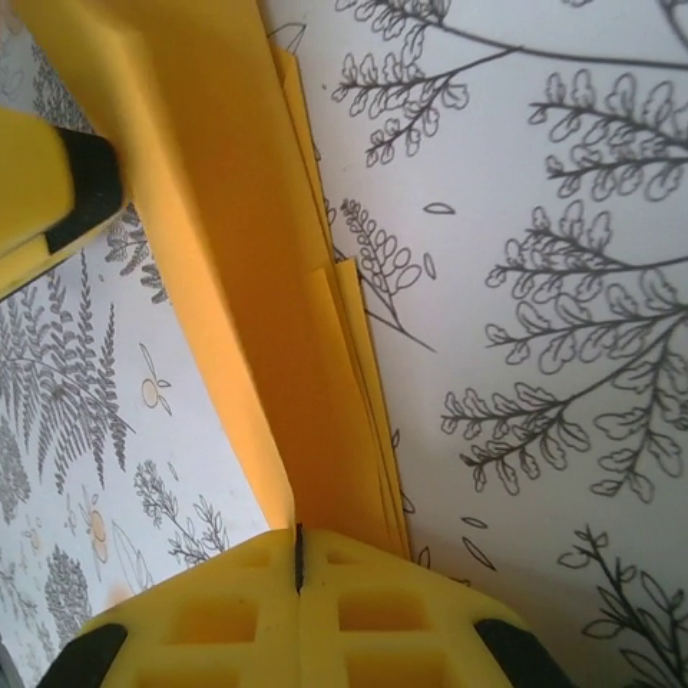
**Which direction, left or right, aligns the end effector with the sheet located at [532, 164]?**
The answer is right.

